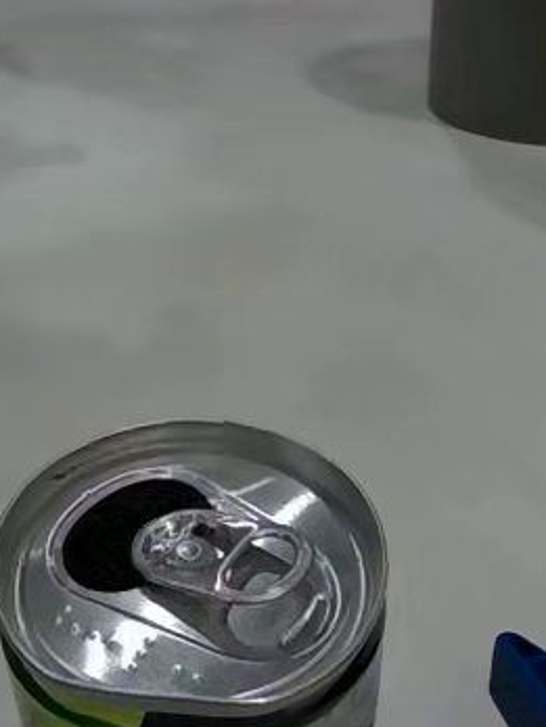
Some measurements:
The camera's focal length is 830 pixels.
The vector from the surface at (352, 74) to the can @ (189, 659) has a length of 62.0 cm.
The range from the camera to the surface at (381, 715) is 19.8 cm.
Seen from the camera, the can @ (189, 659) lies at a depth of 9.3 cm.
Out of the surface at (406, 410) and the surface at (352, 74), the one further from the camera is the surface at (352, 74).
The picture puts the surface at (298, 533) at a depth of 11.0 cm.
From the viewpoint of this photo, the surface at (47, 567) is 10.2 cm away.
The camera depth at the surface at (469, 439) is 28.9 cm.
